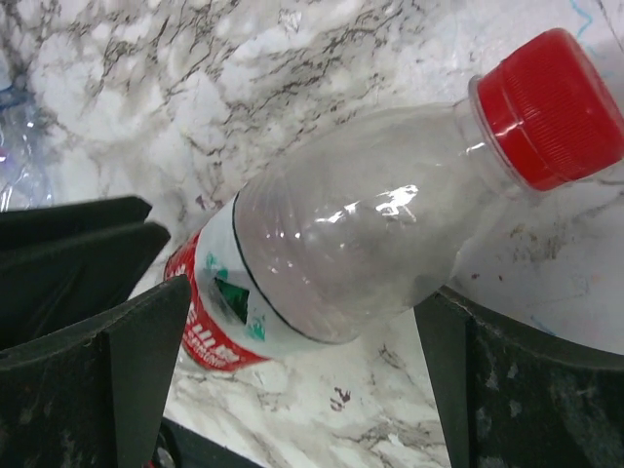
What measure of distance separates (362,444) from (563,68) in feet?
0.664

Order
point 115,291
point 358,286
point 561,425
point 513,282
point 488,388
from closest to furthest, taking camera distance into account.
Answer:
point 561,425 < point 488,388 < point 358,286 < point 513,282 < point 115,291

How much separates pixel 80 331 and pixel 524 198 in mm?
133

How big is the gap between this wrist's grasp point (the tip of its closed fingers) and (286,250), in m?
0.036

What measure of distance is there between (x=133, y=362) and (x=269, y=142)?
0.366 feet

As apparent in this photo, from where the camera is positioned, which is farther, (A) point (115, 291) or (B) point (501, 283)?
(A) point (115, 291)

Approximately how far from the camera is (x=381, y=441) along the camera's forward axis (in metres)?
0.202

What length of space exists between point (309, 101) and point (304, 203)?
2.51 inches

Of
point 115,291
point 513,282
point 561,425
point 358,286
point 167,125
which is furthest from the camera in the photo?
point 167,125

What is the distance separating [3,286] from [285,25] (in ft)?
0.479

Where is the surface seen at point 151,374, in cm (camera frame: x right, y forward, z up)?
(-5.0, 11.5, -4.2)

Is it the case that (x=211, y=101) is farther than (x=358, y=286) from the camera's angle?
Yes

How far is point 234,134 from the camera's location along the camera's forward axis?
0.190 meters

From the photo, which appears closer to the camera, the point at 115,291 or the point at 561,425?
the point at 561,425

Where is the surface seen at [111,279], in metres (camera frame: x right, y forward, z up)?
(-0.088, 0.165, -0.018)

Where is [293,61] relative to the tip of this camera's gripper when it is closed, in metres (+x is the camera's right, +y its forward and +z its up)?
(-0.003, 0.007, 0.091)

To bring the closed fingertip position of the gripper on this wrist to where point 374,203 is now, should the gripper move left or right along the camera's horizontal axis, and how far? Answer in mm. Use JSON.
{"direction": "right", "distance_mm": 22}

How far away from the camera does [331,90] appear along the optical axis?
0.492 feet

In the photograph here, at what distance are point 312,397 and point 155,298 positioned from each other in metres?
0.138

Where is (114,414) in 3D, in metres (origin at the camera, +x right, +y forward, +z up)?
(-0.050, 0.095, -0.045)

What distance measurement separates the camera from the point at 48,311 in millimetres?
152

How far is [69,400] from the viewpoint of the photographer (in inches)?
3.07

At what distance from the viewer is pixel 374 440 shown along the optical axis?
0.671 feet

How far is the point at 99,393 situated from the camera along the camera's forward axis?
0.290 feet

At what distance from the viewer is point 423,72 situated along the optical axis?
0.127 m

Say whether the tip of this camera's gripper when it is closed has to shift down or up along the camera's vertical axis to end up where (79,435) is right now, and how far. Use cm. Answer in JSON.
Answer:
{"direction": "down", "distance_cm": 2.3}

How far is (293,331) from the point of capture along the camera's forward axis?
0.123 metres
